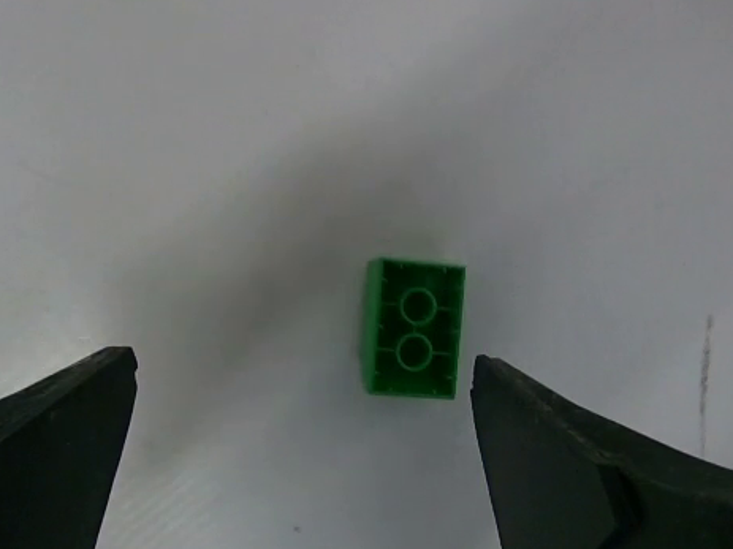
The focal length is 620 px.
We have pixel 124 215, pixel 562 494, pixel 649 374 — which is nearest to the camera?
pixel 562 494

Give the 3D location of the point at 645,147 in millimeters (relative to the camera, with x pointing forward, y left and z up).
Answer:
(265, -114, 52)

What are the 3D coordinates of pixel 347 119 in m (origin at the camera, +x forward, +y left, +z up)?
(0.236, 0.007, 0.058)

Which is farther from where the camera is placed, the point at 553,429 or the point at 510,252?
the point at 510,252

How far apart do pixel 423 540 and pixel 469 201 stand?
131 millimetres

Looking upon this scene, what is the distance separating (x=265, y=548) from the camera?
221 mm

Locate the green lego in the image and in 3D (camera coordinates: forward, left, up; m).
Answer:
(415, 329), at (0.216, -0.017, -0.019)

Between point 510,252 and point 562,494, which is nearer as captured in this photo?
point 562,494

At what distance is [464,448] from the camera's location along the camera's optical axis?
0.789ft

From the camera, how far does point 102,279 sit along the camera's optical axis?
0.212 meters

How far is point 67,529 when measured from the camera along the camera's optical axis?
10.8 cm

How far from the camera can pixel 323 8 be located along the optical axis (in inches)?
9.29

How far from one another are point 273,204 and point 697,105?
0.605 ft

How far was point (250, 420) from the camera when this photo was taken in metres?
0.222

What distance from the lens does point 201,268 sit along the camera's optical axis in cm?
22.0

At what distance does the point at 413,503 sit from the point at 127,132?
0.173m

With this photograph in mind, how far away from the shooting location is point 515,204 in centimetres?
25.0

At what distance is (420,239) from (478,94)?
0.205 ft
